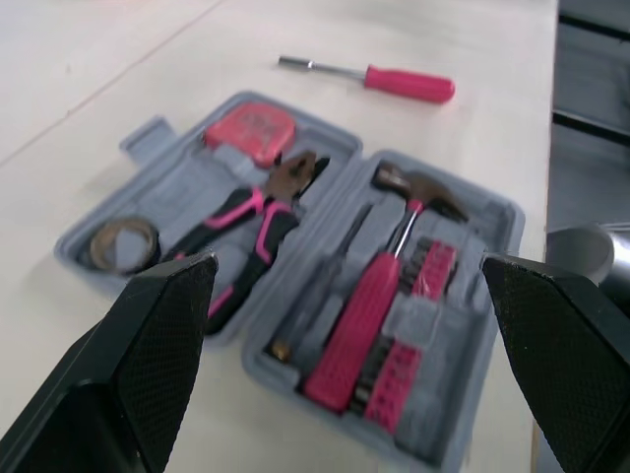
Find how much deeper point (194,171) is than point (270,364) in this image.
About 7.7 cm.
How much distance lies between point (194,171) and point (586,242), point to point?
About 35.9 cm.
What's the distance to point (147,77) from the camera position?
About 35.0 cm.
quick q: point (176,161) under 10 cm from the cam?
No.
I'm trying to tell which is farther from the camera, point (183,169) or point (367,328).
Point (183,169).
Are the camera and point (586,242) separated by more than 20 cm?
Yes.
